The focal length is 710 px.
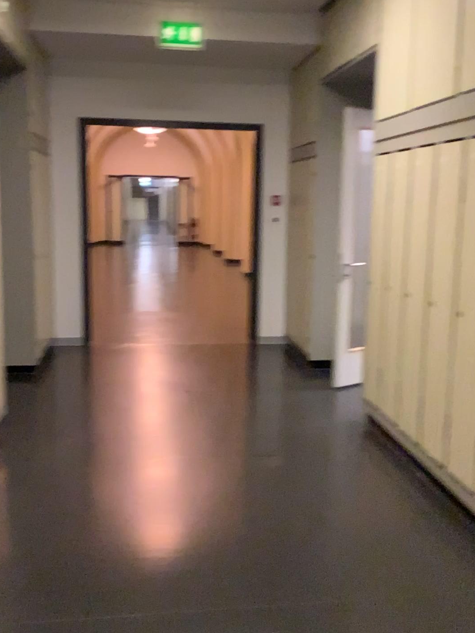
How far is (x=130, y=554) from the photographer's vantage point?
9.65 feet

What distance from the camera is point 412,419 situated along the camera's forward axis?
3778 millimetres

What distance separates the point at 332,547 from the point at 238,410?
2.02 m

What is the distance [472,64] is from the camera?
3.09 meters

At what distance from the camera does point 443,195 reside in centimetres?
347

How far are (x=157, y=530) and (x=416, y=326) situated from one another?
1671 mm

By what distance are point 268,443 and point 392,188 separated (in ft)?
5.50

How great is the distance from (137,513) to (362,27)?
3.28 m

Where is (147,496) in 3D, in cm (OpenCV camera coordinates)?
(-44, 89, 351)

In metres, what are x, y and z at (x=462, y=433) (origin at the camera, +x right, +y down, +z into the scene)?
(1.03, 0.53, 3.25)

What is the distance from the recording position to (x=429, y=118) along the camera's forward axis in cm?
353

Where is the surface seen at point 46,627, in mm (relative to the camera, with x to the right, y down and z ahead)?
(-648, 1059, 2430)

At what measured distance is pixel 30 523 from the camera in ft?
10.5

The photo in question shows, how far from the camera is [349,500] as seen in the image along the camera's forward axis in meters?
3.52

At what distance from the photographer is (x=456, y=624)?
2.51m

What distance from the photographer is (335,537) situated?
313 cm
